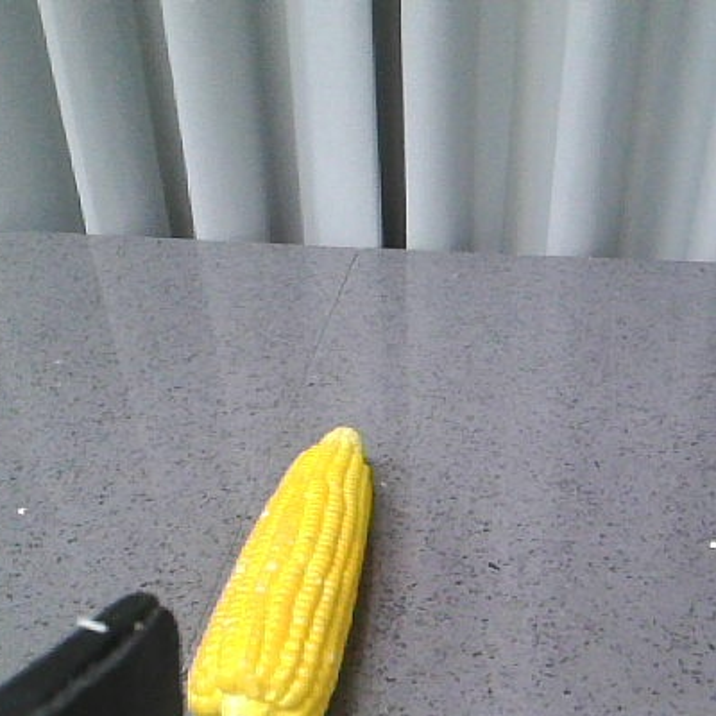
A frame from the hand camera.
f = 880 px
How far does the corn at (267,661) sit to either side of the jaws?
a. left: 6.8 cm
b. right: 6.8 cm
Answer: a
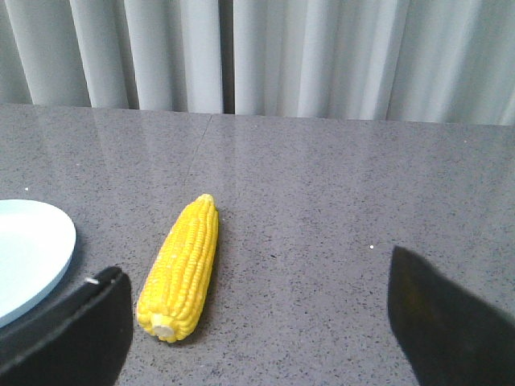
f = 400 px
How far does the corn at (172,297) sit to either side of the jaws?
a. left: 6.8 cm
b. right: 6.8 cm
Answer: a
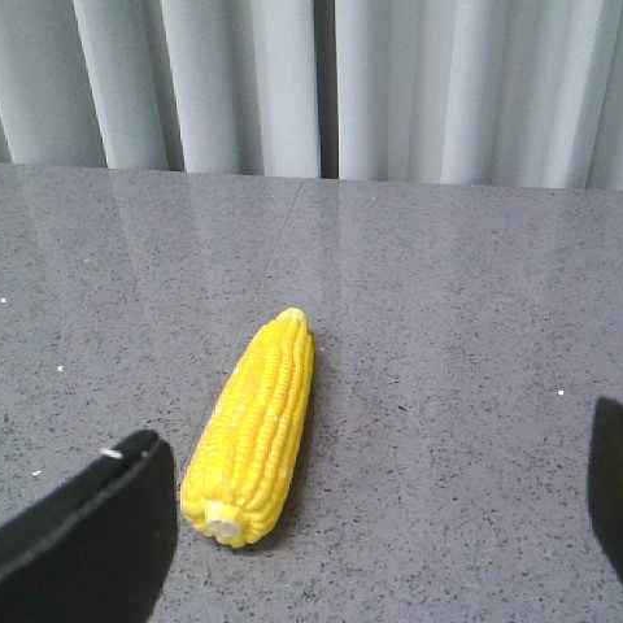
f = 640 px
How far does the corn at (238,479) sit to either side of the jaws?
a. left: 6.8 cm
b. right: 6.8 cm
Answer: a
